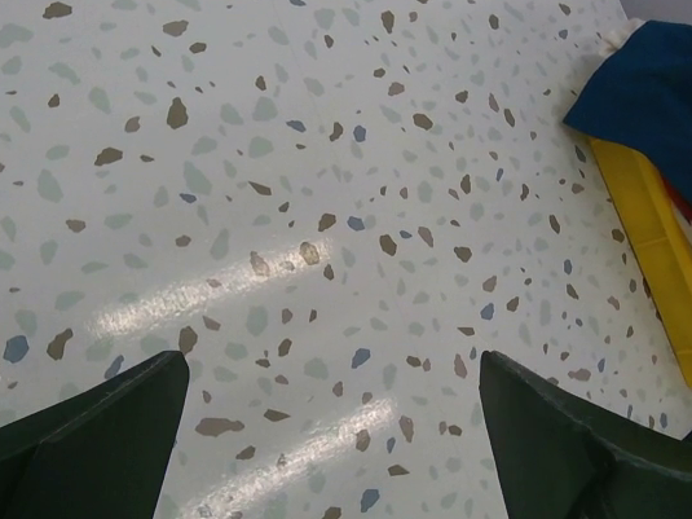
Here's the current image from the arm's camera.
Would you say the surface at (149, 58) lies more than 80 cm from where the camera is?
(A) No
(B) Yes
A
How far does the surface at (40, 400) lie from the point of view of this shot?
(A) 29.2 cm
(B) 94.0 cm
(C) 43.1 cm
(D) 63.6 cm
A
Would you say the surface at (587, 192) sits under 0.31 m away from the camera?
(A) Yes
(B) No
B
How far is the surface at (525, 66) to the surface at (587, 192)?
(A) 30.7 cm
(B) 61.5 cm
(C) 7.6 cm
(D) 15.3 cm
D
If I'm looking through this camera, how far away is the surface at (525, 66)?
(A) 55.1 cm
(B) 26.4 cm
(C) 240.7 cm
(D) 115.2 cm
A
